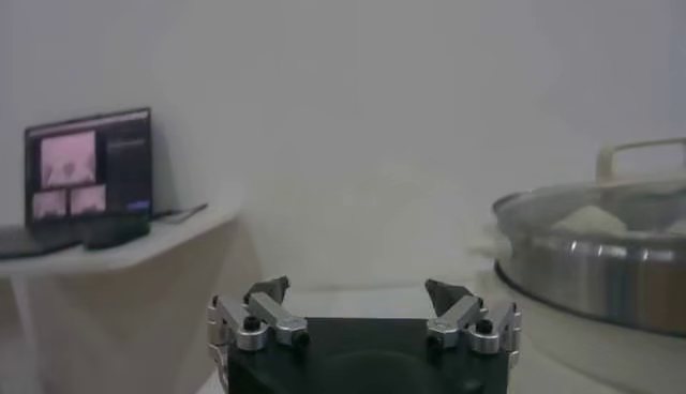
Which one is closer up, pixel (32, 46) or pixel (462, 253)? Use a full sentence. Answer: Of pixel (32, 46) and pixel (462, 253), nearest the camera position is pixel (462, 253).
Which one is closer up, pixel (602, 350) or pixel (194, 260)? Use a full sentence. Answer: Of pixel (602, 350) and pixel (194, 260), nearest the camera position is pixel (602, 350).
Which one is closer up, pixel (495, 54) or pixel (257, 176)? Use a full sentence. Answer: Of pixel (495, 54) and pixel (257, 176), nearest the camera position is pixel (495, 54).
In three-dimensional space, how far apart are pixel (32, 46) and pixel (462, 253)? Use a full sentence. Answer: The Euclidean distance from pixel (32, 46) to pixel (462, 253) measures 114.4 centimeters.
Give me the range from the camera to pixel (500, 129). Use a full sentence. Answer: Seen from the camera, pixel (500, 129) lies at a depth of 69.5 centimeters.
